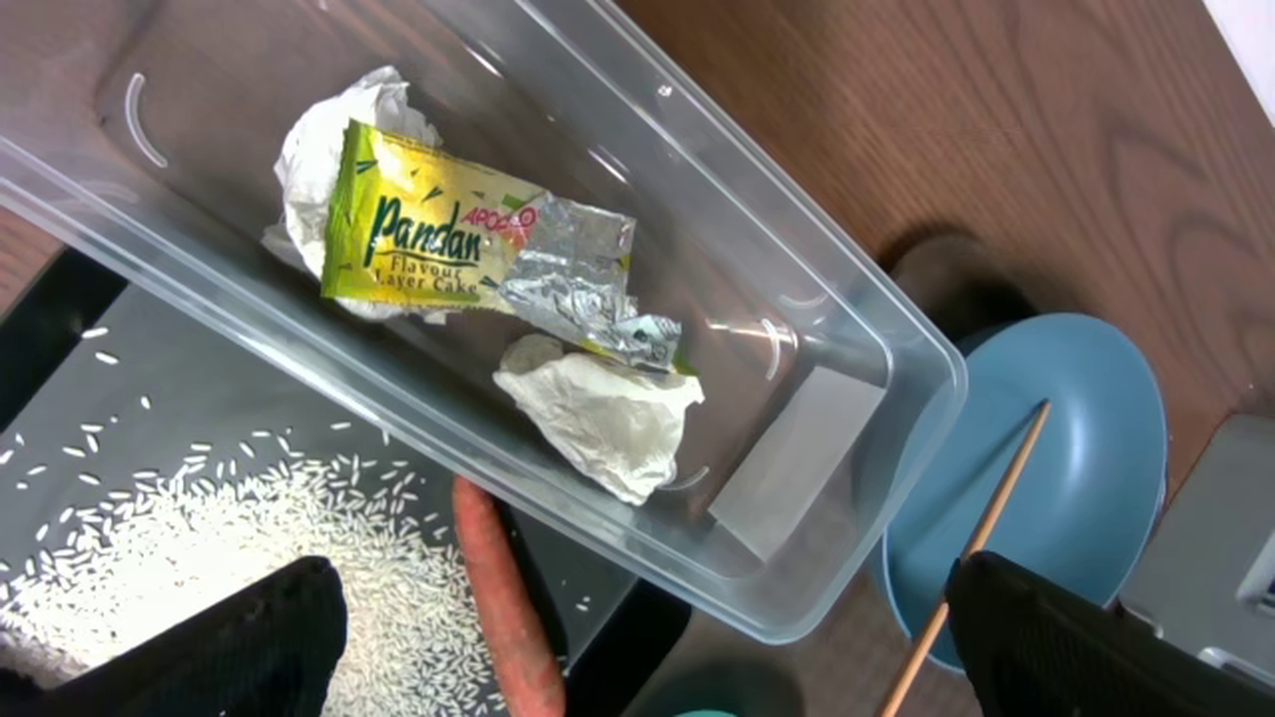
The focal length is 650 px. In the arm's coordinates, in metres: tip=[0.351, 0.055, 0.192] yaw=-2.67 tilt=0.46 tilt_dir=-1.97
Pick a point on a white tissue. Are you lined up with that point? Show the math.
White tissue: at (604, 407)
Spot straight below the gripper: (474, 366)
Offset right in the image ≈ 0.046 m
Offset up in the image ≈ -0.013 m
Image right, in the arm's axes = (cos(yaw), sin(yaw)) = (cos(-2.67), sin(-2.67)) = (-0.891, -0.454)
Image up, in the arm's axes = (-sin(yaw), cos(yaw)) = (0.454, -0.891)
Move = offset right · image right + offset up · image up = 0.046 · (-0.891, -0.454) + (-0.013) · (0.454, -0.891) = (-0.047, -0.009) m
Target = tip + move = (0.351, 0.055) + (-0.047, -0.009) = (0.304, 0.046) m
Distance to move = √((-0.047)² + (-0.009)²) = 0.048 m
Lined up (within 0.02 m)? 0.048 ≥ 0.02, so no
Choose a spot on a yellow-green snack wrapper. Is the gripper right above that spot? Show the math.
Yellow-green snack wrapper: at (431, 218)
Spot straight below the gripper: (474, 366)
Offset right in the image ≈ -0.018 m
Offset up in the image ≈ 0.060 m
Image right, in the arm's axes = (cos(yaw), sin(yaw)) = (cos(-2.67), sin(-2.67)) = (-0.891, -0.454)
Image up, in the arm's axes = (-sin(yaw), cos(yaw)) = (0.454, -0.891)
Move = offset right · image right + offset up · image up = -0.018 · (-0.891, -0.454) + 0.060 · (0.454, -0.891) = (0.043, -0.045) m
Target = tip + move = (0.351, 0.055) + (0.043, -0.045) = (0.394, 0.010) m
Distance to move = √(0.043² + (-0.045)²) = 0.062 m
Lined up (within 0.02 m)? 0.062 ≥ 0.02, so no
